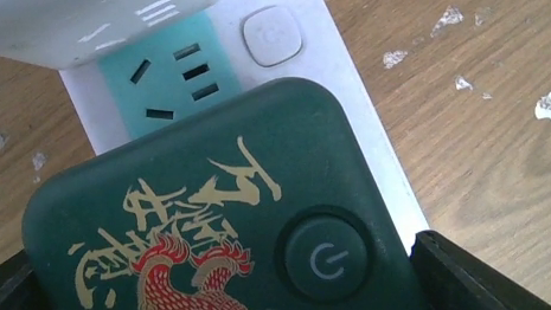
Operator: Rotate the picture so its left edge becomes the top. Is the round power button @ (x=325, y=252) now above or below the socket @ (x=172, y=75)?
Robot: below
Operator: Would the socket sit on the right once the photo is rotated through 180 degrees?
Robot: yes
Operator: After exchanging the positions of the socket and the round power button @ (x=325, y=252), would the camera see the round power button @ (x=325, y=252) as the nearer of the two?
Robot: no
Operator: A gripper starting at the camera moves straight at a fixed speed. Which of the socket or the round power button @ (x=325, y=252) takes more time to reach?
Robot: the socket
